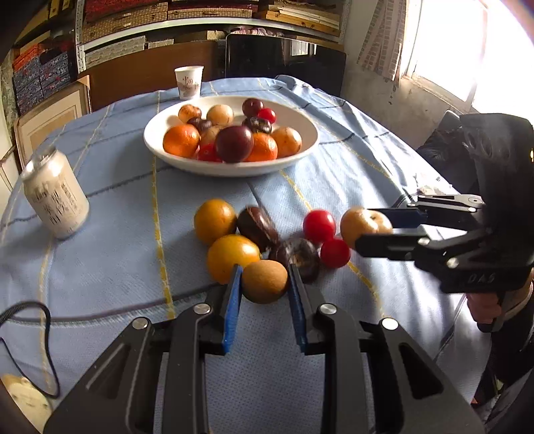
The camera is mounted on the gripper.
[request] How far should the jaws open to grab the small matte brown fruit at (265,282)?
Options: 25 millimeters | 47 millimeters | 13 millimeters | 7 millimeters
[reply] 25 millimeters
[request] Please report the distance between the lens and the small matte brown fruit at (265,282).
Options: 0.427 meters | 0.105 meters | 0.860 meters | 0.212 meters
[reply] 0.105 meters
